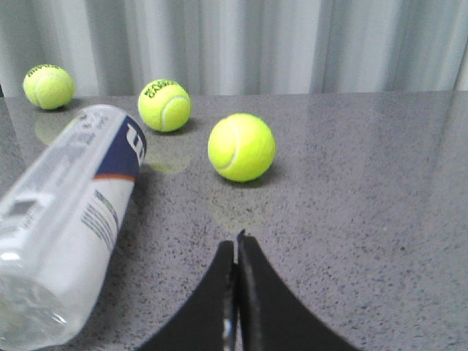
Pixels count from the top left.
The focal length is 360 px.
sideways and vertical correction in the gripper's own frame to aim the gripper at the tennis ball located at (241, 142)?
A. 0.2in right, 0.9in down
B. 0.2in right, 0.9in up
A.
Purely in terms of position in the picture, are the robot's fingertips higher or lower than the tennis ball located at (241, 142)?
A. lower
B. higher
A.
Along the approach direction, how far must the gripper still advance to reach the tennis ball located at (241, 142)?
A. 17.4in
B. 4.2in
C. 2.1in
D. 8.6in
D.
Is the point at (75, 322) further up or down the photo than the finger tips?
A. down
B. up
A.
